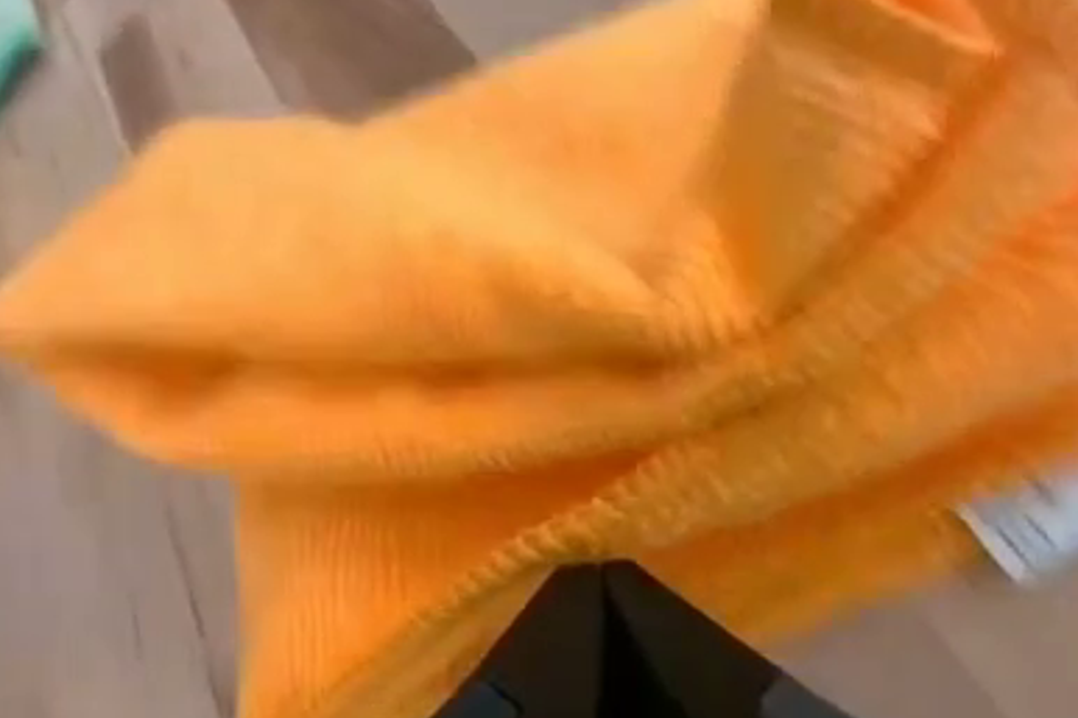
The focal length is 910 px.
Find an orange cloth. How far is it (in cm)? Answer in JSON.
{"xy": [811, 255], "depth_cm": 10.7}
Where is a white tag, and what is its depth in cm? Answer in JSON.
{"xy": [1045, 523], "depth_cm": 11.3}
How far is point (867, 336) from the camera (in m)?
0.108
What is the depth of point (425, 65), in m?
0.206
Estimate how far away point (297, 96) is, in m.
0.222
